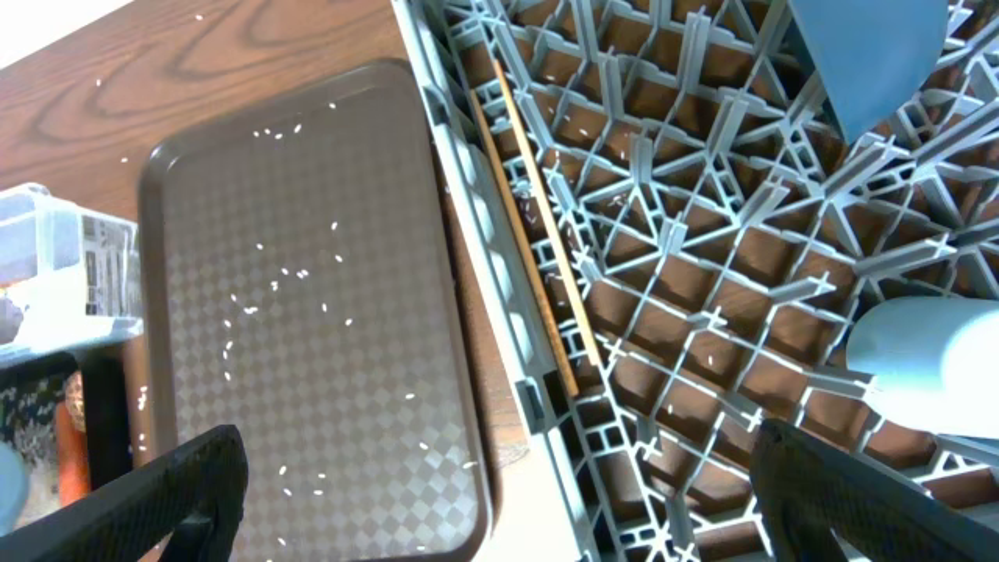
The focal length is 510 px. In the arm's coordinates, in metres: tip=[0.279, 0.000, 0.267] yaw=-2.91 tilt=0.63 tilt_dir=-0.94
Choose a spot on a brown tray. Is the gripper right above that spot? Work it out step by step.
Brown tray: at (297, 270)
Going straight down, the gripper lands at: (602, 386)
Gap right in the picture ≈ -0.257 m
Gap up in the picture ≈ 0.090 m
Picture right, in the arm's axes = (cos(yaw), sin(yaw)) = (cos(-2.91), sin(-2.91)) = (-0.973, -0.230)
Picture up, in the arm's axes = (-sin(yaw), cos(yaw)) = (0.230, -0.973)
Move = gap right × picture right + gap up × picture up = -0.257 × (-0.973, -0.230) + 0.090 × (0.230, -0.973) = (0.271, -0.028) m
Goal = tip + move = (0.279, 0.000) + (0.271, -0.028) = (0.550, -0.028) m
Distance to move = √(0.271² + (-0.028)²) = 0.272 m
Lined up (within 0.02 m)? 0.272 ≥ 0.02, so no
